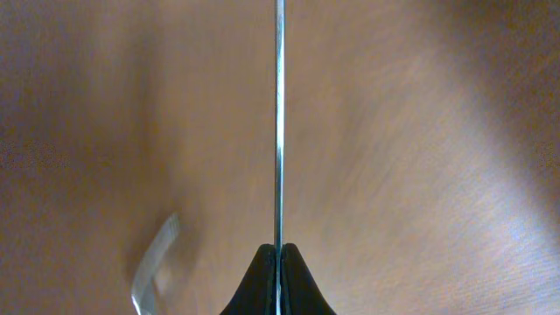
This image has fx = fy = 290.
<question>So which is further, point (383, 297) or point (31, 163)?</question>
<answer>It would be point (31, 163).</answer>
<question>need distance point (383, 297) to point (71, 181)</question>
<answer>Close to 23.6 centimetres.</answer>
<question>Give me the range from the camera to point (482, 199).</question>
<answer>The depth is 15.5 centimetres.</answer>
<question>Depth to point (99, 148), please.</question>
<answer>Maybe 20.6 centimetres.</answer>
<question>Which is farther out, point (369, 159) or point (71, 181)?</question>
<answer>Point (71, 181).</answer>
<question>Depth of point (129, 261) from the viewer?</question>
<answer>21.0 centimetres, roughly.</answer>
